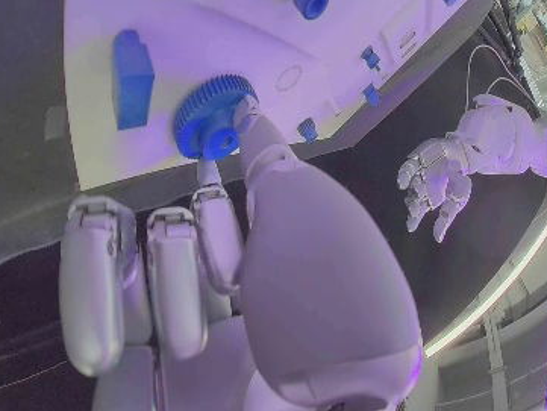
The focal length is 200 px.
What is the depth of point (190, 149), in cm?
12.4
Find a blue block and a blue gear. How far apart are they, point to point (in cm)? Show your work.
Blue block: pixel (132, 87), depth: about 5.2 cm
Blue gear: pixel (203, 123), depth: about 11.2 cm
Offset across the image: about 0.8 cm
Depth offset = 11.2 - 5.2 = 6.0 cm
Distance = sqrt(offset across the image^2 + depth offset^2) = sqrt(0.8^2 + 6.0^2) = 6.1 cm
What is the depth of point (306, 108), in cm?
21.5
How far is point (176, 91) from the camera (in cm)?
9.7
